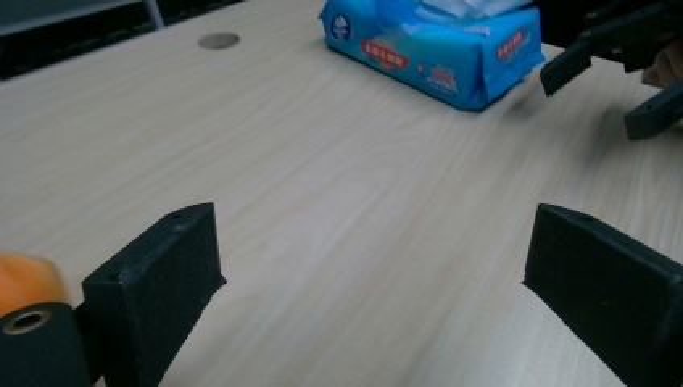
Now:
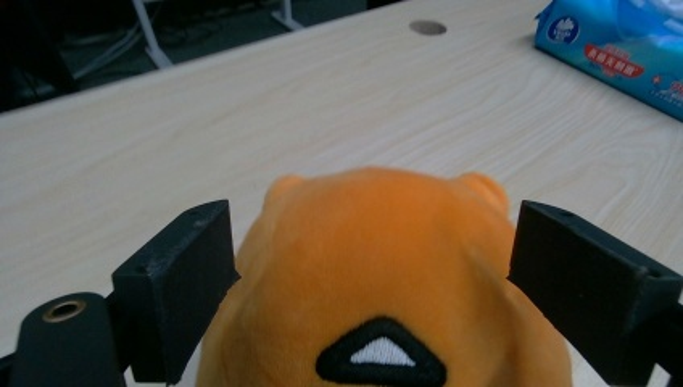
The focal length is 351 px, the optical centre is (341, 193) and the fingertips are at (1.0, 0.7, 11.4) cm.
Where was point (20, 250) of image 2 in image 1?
out of view
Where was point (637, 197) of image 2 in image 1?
[386, 200]
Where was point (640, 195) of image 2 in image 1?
[390, 197]
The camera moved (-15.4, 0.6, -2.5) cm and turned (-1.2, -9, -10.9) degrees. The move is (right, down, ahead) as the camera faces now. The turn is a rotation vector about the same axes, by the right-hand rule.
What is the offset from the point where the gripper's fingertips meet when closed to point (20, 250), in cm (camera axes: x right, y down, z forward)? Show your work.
Match in image 1: out of view, so can't triangulate
Depth by eye: about 21.4 cm
Right of the camera: about -19.8 cm
Down from the camera: about 3.5 cm
Offset = (right, down, depth) - fingertips = (-19.8, 3.5, 21.4) - (1.0, 0.7, 11.4) = (-20.8, 2.8, 10.0) cm
Would closing now pinch that exact spot? no
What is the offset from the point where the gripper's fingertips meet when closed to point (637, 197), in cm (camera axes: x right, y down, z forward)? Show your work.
Match in image 1: (386, 200)
Lens distortion: small
Corrected for the turn = (386, 200) rotated by (1.2, 9, 10.9) degrees = (442, 207)
Disparity in x = 442 - 637 = -195 px
Pixels from centre = 442 - 341 = 101 px
Depth = (focal length * move right - pixels from centre * move ahead) / disparity = (351 * (-15.4) - 101 * (-2.5)) / (-195) = (-5405.4 - (-252.5)) / (-195) = -5152.9 / (-195) = 26.4 cm
Right of the camera: about 22.5 cm
Down from the camera: about 0.3 cm
Offset = (right, down, depth) - fingertips = (22.5, 0.3, 26.4) - (1.0, 0.7, 11.4) = (21.5, -0.4, 15.0) cm
Would closing now pinch that exact spot? no
